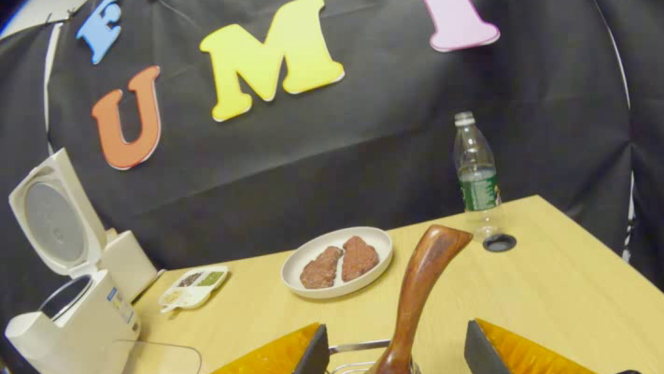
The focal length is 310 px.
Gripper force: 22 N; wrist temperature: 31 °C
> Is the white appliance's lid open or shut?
It is open.
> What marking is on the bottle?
The bottle has a green label with pale markings on it.
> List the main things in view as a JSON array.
["white appliance", "divided tray", "plate", "two brown food pieces", "bottle", "wooden handle", "table", "colored letters", "black backdrop"]
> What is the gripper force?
22 N
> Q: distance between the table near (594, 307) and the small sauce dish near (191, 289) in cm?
approximately 71 cm
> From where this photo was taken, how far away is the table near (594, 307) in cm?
approximately 21 cm
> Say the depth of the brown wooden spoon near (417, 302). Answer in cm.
approximately 16 cm
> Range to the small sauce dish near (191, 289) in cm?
approximately 58 cm
